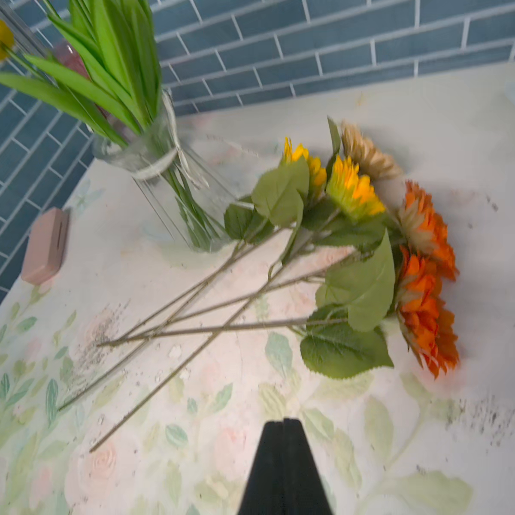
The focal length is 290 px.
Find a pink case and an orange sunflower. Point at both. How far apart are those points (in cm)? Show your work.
Pink case: at (46, 238), depth ≈ 57.8 cm
Orange sunflower: at (424, 229), depth ≈ 25.8 cm
Difference in the image plane ≈ 59.1 cm
Depth difference = 57.8 - 25.8 = 32.0 cm
Straight-line distance = √(difference in the image plane² + depth difference²) = √(59.1² + 32.0²) = 67.2 cm
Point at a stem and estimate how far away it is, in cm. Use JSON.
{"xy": [307, 322], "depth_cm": 32.2}
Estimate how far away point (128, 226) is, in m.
0.547
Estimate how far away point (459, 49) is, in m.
0.423
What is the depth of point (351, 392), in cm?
28.8
